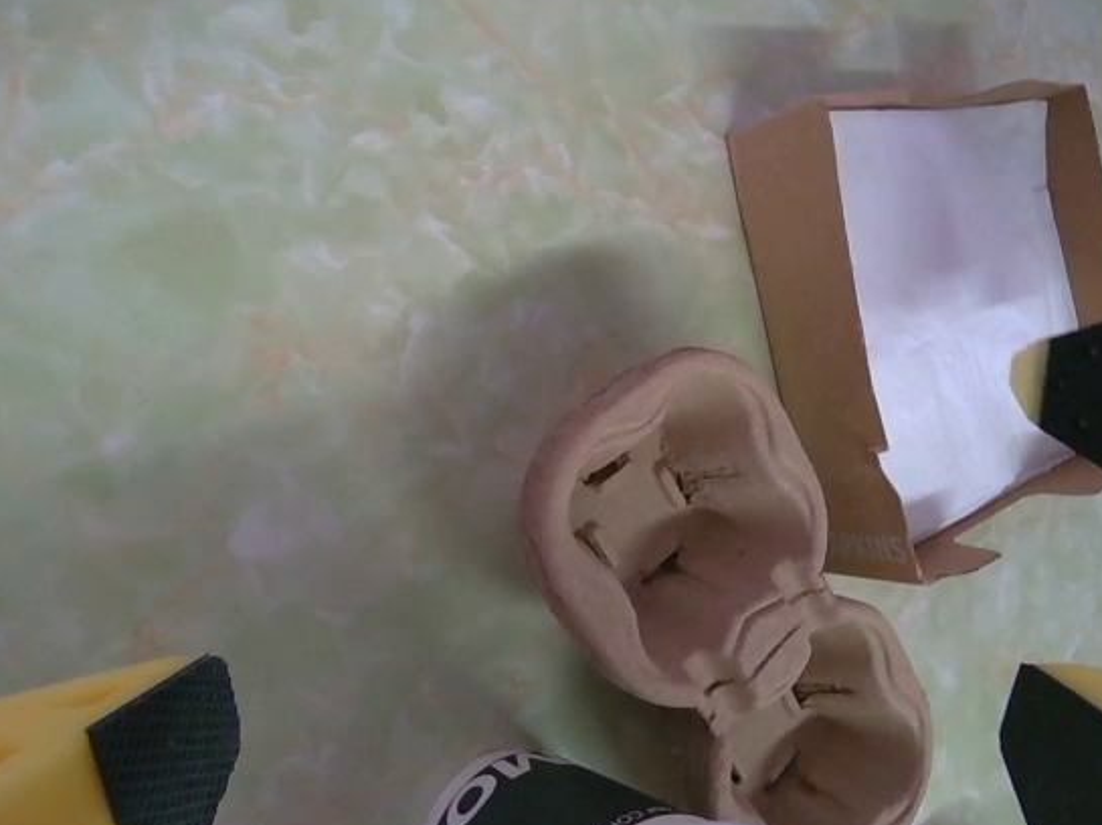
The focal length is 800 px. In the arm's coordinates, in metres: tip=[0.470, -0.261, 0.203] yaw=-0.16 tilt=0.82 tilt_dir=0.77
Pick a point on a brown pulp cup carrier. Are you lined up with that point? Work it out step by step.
Brown pulp cup carrier: at (672, 502)
Spot straight below the gripper: (302, 550)
Error right in the picture ≈ 0.131 m
Error up in the picture ≈ 0.017 m
Picture right, in the arm's axes = (cos(yaw), sin(yaw)) = (cos(-0.16), sin(-0.16)) = (0.987, -0.159)
Picture up, in the arm's axes = (-sin(yaw), cos(yaw)) = (0.159, 0.987)
Move = error right × picture right + error up × picture up = 0.131 × (0.987, -0.159) + 0.017 × (0.159, 0.987) = (0.132, -0.004) m
Target = tip + move = (0.470, -0.261) + (0.132, -0.004) = (0.602, -0.265) m
Distance to move = √(0.132² + (-0.004)²) = 0.132 m
Lined up (within 0.02 m)? 0.132 ≥ 0.02, so no
